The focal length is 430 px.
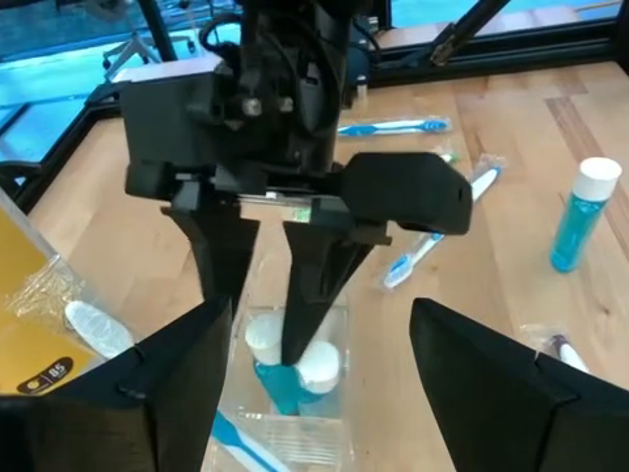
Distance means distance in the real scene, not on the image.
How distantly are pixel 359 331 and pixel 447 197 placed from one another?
196 millimetres

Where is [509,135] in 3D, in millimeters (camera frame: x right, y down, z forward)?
(207, -107, 472)

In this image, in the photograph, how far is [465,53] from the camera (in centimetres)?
56.9

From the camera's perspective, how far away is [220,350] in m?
0.092

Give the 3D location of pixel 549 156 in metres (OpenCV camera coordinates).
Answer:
(0.232, -0.079, 0.440)

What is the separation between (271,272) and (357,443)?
0.166m

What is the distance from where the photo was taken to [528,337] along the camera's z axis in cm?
31.3

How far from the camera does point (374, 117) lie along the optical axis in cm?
53.1

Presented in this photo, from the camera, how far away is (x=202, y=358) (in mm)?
79

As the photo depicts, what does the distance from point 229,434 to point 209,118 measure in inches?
6.05

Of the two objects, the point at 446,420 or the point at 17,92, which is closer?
the point at 446,420

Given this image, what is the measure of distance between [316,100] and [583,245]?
25.2cm

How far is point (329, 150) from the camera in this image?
0.210 meters

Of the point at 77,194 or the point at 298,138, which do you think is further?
the point at 77,194

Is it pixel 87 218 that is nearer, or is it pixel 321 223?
pixel 321 223

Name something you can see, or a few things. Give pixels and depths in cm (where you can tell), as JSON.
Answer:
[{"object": "box", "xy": [249, 420]}, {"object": "caps", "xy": [320, 367], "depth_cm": 21.9}]

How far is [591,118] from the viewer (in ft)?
1.546

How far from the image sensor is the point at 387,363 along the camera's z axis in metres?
0.313
